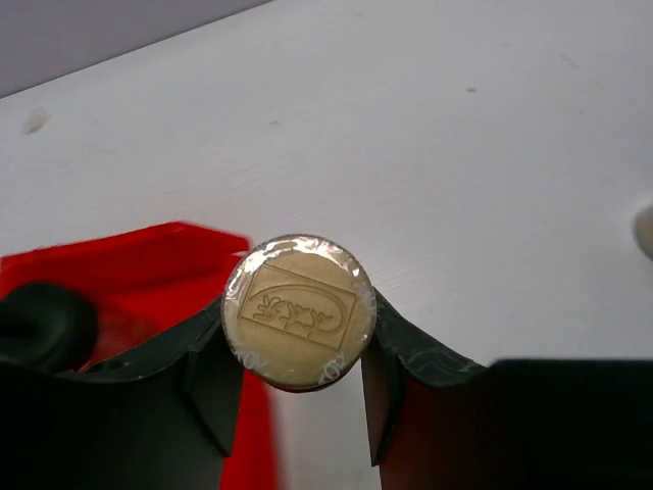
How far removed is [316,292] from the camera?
3.57 inches

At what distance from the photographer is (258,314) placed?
90mm

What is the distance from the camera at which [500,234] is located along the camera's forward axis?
355 millimetres

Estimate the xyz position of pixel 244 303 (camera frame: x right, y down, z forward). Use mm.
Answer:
(-17, 12, 91)

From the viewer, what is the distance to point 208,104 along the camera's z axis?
0.425 metres

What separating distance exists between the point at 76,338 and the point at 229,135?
24.9cm

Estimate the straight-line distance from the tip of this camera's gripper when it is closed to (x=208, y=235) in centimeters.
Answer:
17.6

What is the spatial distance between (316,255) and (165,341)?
0.040m

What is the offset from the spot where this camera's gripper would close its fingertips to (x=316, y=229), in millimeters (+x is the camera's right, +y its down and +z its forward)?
(4, -35, 218)

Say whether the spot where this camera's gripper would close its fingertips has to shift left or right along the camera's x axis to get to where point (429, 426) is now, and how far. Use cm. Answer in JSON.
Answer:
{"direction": "right", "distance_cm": 2.0}

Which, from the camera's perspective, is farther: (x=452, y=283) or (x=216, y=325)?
(x=452, y=283)

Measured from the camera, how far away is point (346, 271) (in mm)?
92

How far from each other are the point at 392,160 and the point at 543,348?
0.210 metres

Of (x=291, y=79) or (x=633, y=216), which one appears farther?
(x=291, y=79)

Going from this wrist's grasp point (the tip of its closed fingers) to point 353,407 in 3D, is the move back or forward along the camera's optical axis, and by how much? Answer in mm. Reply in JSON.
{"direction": "forward", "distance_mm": 163}

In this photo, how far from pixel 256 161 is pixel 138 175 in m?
0.120

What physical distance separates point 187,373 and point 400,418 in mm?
43

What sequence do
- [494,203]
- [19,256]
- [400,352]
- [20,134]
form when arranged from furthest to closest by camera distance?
[20,134] > [494,203] > [19,256] > [400,352]

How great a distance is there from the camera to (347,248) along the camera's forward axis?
0.359 m

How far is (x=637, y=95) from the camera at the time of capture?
1.304 ft

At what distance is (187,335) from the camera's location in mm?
95

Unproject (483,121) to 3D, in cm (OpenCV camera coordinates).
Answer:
(16.4, -12.7, 39.7)

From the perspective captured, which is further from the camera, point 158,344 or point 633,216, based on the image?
point 633,216

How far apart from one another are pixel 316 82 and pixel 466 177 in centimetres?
18.7

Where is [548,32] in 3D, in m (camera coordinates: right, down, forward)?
(0.251, -0.237, 0.433)

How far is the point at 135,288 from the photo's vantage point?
0.350m

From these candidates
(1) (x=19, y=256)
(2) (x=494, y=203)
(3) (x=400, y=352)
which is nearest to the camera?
(3) (x=400, y=352)
